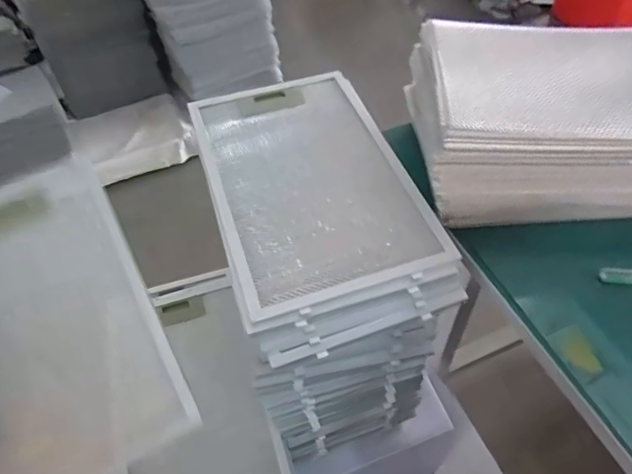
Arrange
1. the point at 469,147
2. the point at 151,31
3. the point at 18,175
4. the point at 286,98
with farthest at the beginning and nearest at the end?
the point at 151,31 → the point at 18,175 → the point at 286,98 → the point at 469,147

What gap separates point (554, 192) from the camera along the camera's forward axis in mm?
514

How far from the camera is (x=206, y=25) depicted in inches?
66.74

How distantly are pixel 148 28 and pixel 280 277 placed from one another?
1.744 meters

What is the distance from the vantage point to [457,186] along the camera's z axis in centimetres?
50.0

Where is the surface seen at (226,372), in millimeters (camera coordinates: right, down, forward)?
(-138, 209, 777)

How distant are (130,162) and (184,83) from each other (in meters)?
0.377

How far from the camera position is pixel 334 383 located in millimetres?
607

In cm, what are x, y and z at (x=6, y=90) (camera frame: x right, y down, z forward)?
(-100.3, -47.4, 165.3)

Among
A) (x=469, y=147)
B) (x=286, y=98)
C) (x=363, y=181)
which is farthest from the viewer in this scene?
(x=286, y=98)

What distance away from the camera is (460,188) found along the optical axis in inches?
19.70

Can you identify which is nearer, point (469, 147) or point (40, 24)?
point (469, 147)

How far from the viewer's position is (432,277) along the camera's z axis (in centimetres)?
47.1

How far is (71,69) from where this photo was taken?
1767 millimetres

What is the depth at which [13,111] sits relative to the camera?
165.8 cm

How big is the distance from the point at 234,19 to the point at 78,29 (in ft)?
1.770

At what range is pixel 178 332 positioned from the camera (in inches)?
29.41

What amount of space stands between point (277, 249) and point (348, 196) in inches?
3.94

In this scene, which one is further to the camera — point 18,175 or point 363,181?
point 18,175

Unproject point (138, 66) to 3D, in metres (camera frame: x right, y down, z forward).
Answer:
(-0.673, -0.647, 1.923)

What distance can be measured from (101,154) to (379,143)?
1420 mm

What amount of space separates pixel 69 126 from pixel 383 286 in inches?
61.51

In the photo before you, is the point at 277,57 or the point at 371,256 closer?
the point at 371,256
